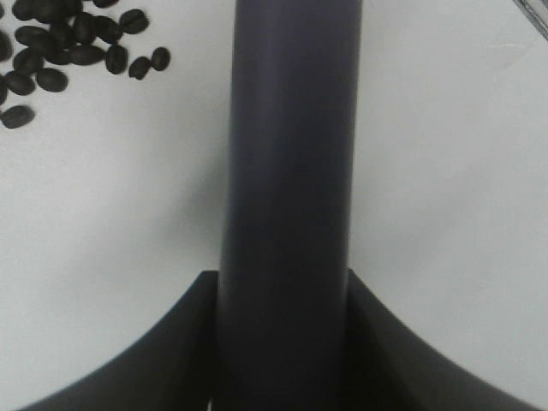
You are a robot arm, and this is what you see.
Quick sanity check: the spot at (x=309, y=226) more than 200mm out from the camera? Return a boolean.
false
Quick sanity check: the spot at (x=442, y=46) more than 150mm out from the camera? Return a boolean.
true
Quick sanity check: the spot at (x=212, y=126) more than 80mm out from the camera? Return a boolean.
true
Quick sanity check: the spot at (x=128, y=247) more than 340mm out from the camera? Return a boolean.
false
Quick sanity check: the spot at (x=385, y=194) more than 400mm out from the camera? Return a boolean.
false
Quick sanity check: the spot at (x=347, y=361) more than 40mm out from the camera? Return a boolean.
true
